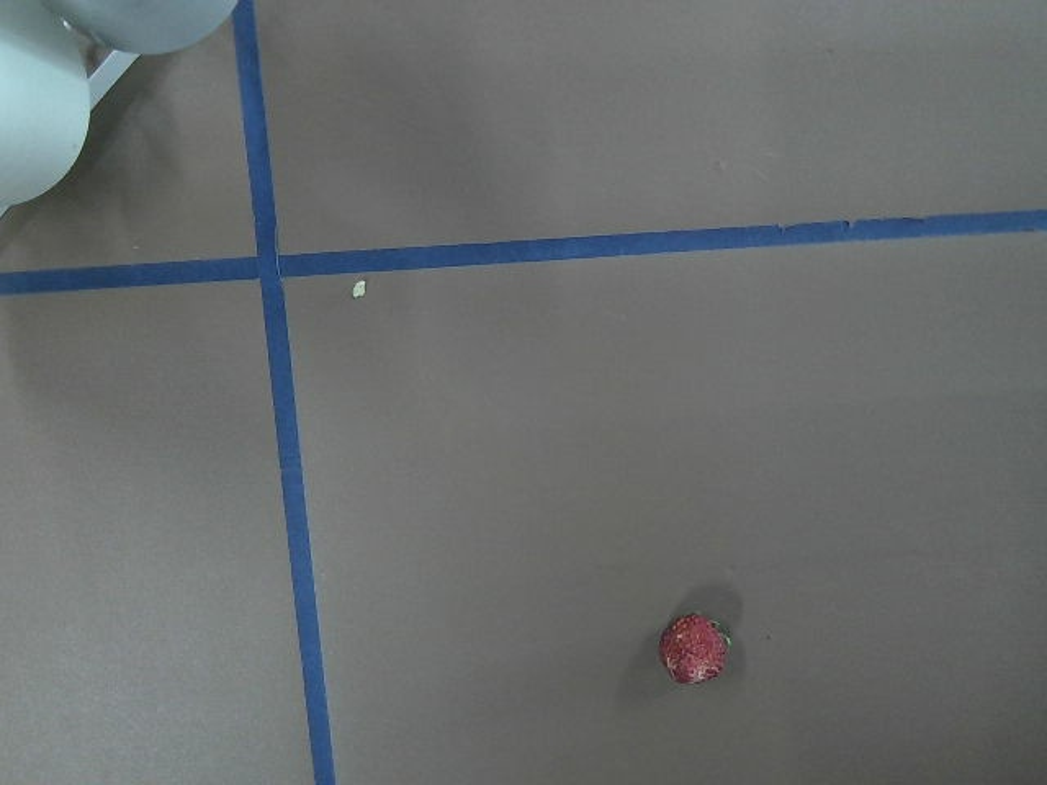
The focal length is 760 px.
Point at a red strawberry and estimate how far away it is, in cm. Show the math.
Position in the image: (692, 646)
Edge pixels: (694, 614), (694, 682)
Size in pixels = 682 − 614 = 68 px
Actual size ≈ 3.1 cm
Distance from the camera = focal length × actual size ÷ size in pixels = 760 × 3.1 ÷ 68 = 34.6 cm
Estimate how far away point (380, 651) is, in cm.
36.4
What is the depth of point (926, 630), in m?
0.380
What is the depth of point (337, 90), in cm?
33.1
